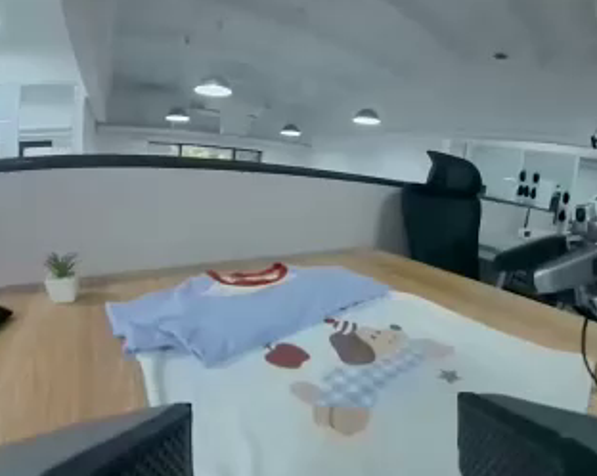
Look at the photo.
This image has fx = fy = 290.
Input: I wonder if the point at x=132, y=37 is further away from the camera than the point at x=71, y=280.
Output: Yes.
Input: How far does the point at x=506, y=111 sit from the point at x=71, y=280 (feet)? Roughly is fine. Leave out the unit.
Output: 20
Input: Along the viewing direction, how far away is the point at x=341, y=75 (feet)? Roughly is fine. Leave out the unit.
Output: 18
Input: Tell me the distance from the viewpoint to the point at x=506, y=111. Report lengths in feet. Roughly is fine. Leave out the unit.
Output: 14
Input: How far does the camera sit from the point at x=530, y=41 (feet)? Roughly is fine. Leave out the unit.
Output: 10
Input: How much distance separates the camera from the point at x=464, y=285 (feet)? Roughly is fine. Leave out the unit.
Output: 2
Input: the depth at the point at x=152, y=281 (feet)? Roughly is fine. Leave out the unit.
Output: 2
